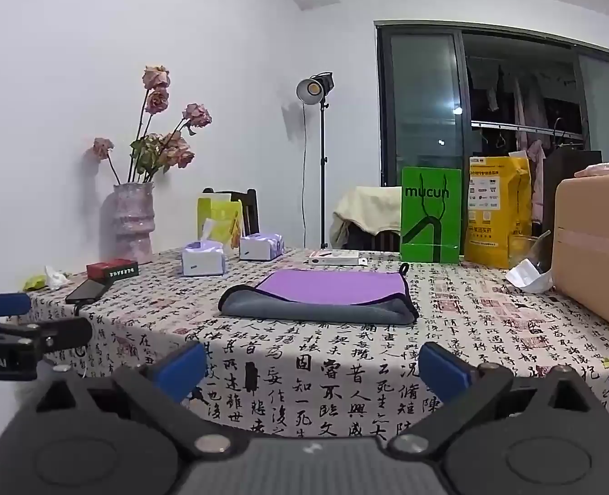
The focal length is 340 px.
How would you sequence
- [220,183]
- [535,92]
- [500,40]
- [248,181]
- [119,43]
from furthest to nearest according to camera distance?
[535,92] > [500,40] > [248,181] > [220,183] > [119,43]

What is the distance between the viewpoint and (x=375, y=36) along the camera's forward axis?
2.174 metres

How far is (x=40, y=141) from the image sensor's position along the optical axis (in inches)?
25.38

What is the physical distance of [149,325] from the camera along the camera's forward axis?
1.472 feet

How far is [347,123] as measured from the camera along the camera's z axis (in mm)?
2326

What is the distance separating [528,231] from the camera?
0.805 meters

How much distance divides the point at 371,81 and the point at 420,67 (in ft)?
1.380

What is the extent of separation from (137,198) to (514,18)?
2.810 m

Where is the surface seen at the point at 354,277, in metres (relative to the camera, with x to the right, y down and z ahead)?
(0.106, 0.064, 0.711)

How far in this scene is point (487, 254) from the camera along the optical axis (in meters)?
0.842

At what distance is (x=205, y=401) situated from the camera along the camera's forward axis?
0.411 metres

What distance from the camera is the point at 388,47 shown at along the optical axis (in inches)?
88.12

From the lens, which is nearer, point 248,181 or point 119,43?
point 119,43

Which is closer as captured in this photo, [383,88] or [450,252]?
[450,252]

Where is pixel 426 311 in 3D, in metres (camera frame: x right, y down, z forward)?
(0.191, 0.100, 0.497)

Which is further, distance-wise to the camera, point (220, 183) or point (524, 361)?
point (220, 183)

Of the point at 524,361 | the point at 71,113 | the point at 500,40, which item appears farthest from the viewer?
the point at 500,40

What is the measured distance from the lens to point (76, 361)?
51.5 centimetres

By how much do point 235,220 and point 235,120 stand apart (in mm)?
752

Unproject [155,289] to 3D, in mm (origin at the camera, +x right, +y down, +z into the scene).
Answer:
(-302, 83, 635)

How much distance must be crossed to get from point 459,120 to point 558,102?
6.325 ft

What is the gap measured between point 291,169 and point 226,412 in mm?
1985

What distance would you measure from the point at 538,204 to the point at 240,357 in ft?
9.500
